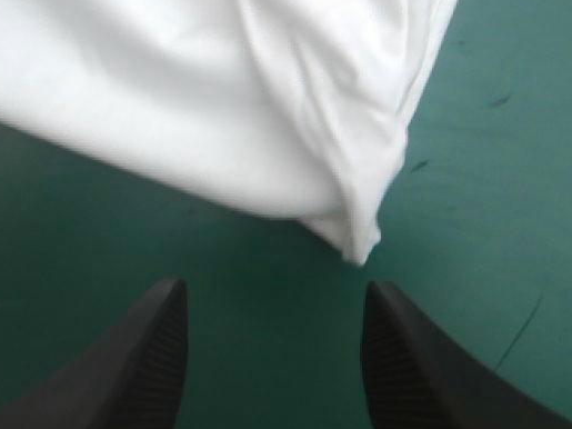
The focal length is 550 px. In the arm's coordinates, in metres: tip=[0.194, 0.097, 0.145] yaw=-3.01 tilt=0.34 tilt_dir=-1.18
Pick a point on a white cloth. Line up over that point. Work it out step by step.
White cloth: at (246, 70)
Going straight down, the gripper lands at: (290, 261)
Offset right in the image ≈ -0.015 m
Offset up in the image ≈ 0.064 m
Image right, in the arm's axes = (cos(yaw), sin(yaw)) = (cos(-3.01), sin(-3.01)) = (-0.991, -0.131)
Image up, in the arm's axes = (-sin(yaw), cos(yaw)) = (0.131, -0.991)
Move = offset right · image right + offset up · image up = -0.015 · (-0.991, -0.131) + 0.064 · (0.131, -0.991) = (0.023, -0.061) m
Goal = tip + move = (0.194, 0.097) + (0.023, -0.061) = (0.217, 0.036) m
Length of the move = √(0.023² + (-0.061)²) = 0.065 m
Lined up before moving (within 0.02 m)? 0.065 ≥ 0.02, so no
